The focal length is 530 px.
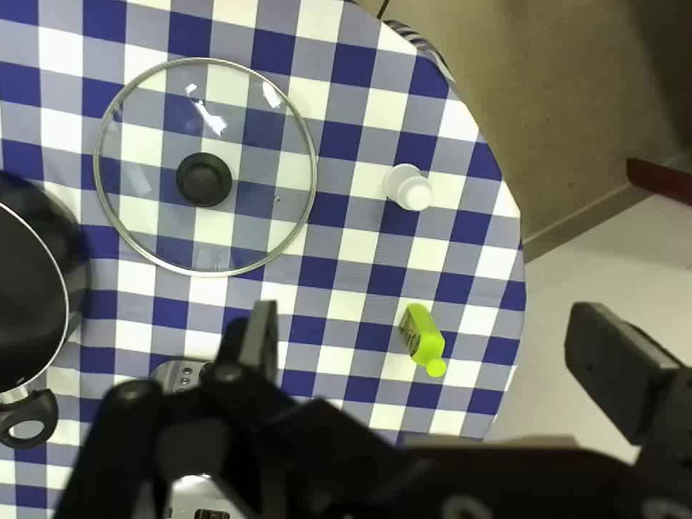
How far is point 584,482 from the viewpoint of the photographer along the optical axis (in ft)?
0.297

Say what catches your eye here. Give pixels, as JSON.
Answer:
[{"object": "toaster", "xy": [195, 497]}]

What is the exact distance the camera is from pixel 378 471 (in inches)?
3.21

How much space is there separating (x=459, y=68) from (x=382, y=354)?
87.7 cm

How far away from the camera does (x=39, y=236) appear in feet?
1.651

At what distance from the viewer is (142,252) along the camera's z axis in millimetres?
609

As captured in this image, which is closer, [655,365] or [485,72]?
[655,365]

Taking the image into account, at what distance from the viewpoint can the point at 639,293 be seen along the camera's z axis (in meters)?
1.103

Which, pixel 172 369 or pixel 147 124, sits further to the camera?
pixel 172 369

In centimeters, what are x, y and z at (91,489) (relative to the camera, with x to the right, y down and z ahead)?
(-3.9, 3.5, 7.9)

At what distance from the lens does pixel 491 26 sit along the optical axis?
1.270 metres

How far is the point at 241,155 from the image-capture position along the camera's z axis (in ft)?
1.908

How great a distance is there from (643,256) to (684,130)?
0.463m

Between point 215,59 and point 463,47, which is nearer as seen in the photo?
point 215,59

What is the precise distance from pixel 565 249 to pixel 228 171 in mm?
1064

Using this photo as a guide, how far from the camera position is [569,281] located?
4.143ft

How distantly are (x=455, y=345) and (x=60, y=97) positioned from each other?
548 millimetres

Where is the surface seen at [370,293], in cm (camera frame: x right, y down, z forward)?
(3.0, 4.3, 65.9)
